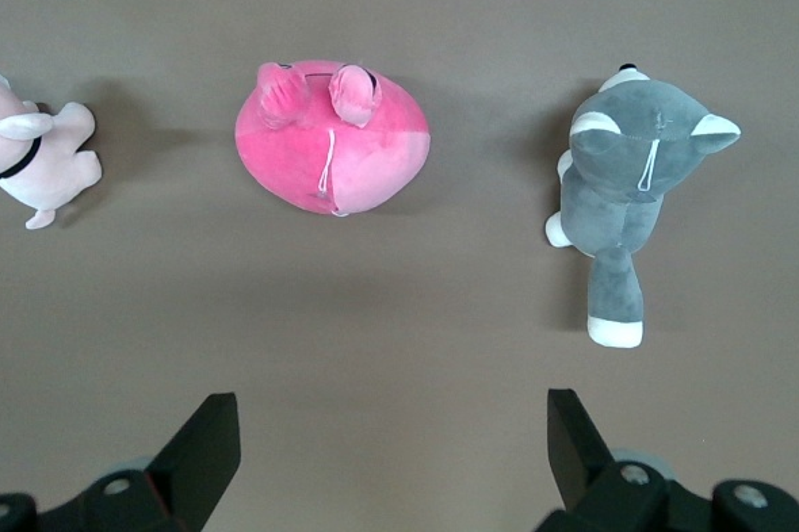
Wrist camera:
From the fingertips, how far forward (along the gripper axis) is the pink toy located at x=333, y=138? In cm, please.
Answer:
30.1 centimeters
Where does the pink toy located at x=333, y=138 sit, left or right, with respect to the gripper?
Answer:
left
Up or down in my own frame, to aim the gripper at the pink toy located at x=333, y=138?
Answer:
up
